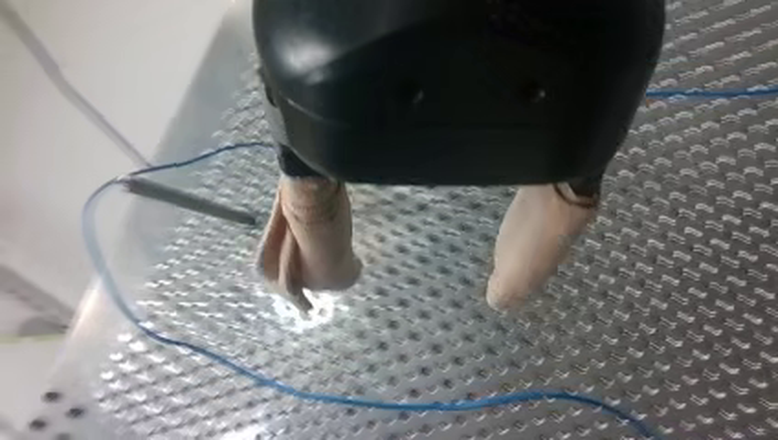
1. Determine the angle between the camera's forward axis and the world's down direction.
16°.
